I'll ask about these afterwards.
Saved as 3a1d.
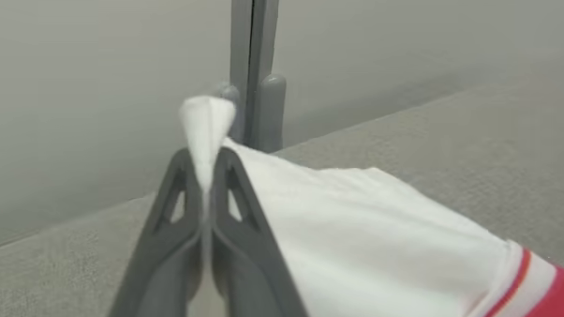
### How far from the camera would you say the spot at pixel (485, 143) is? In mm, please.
382

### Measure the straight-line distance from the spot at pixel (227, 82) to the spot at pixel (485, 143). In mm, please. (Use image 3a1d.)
315

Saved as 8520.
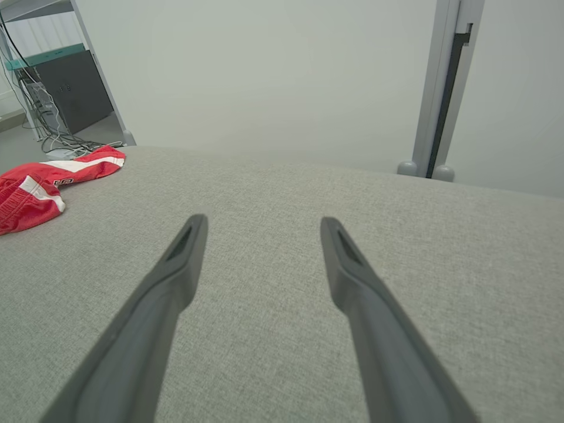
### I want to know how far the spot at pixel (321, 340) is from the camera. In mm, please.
196

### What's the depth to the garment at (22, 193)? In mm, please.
332

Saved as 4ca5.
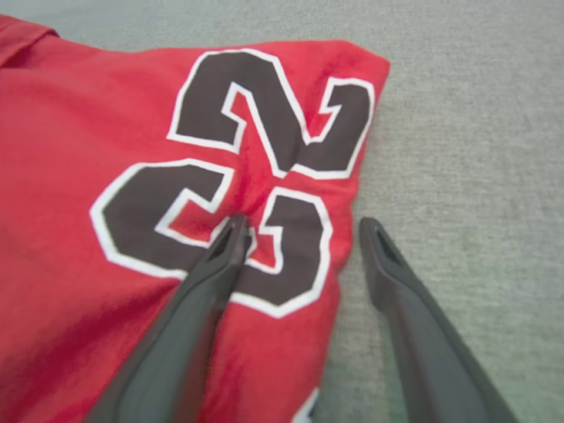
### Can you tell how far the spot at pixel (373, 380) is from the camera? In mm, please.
76

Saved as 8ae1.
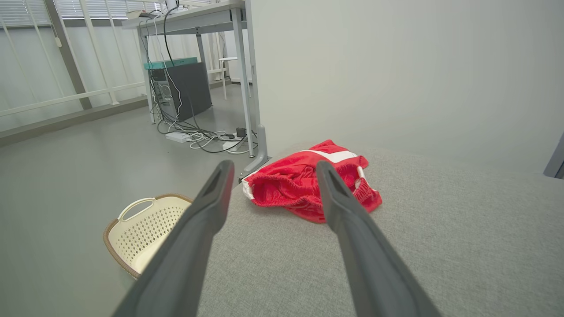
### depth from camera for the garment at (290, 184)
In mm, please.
300

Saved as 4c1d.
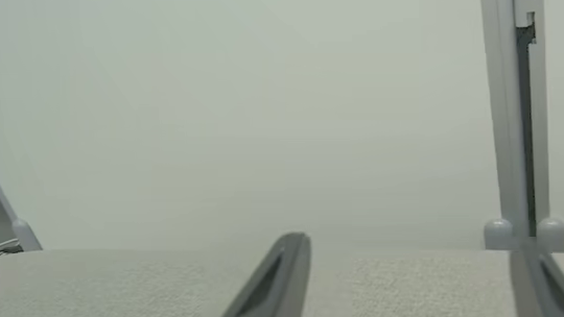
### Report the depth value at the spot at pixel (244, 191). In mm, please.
845

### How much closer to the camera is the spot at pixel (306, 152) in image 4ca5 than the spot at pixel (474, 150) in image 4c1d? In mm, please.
517

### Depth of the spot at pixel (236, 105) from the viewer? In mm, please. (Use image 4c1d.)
787

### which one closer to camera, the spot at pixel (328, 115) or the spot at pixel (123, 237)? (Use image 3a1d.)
spot at pixel (123, 237)

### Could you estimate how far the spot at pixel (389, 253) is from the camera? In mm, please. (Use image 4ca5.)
85

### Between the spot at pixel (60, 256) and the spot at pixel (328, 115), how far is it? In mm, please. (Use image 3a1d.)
509

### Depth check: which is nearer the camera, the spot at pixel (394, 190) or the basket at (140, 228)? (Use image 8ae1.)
spot at pixel (394, 190)

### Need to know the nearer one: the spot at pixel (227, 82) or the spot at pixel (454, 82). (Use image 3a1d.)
spot at pixel (227, 82)

